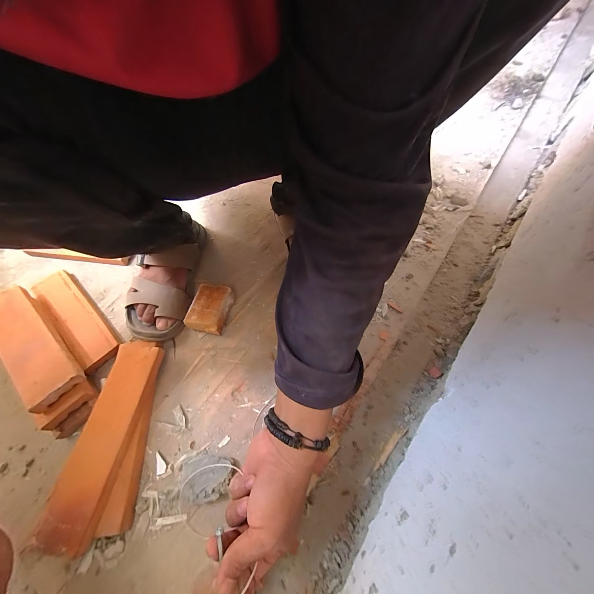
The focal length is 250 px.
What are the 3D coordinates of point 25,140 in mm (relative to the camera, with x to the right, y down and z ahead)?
(-164, -94, 150)

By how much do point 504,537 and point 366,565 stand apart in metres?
0.129

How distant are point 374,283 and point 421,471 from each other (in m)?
0.143

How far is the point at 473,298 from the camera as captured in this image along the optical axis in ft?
1.337

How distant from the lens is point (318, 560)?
274mm

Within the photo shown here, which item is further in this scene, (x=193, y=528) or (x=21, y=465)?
(x=21, y=465)

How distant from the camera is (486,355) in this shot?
0.202 meters

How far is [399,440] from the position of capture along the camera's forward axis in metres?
0.317

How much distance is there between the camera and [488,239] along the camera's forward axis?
1.572ft

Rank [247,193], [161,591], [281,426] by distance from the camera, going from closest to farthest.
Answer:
[281,426] → [161,591] → [247,193]

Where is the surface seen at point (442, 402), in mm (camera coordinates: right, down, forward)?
(131, 95, 225)

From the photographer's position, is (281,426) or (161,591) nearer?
(281,426)

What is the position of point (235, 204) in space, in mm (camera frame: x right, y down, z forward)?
(-138, -207, 561)

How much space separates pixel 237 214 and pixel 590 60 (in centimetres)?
118.1

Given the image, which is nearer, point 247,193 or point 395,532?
point 395,532

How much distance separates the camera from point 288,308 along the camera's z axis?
0.757ft

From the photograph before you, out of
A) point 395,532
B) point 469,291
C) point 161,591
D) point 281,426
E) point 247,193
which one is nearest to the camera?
point 395,532

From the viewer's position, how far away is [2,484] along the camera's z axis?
1.051 feet

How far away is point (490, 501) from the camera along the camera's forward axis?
0.352ft

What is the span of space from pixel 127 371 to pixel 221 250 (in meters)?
0.265

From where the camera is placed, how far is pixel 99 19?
12.0cm

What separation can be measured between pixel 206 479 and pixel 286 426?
0.154 m

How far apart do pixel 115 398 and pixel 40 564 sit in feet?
0.579
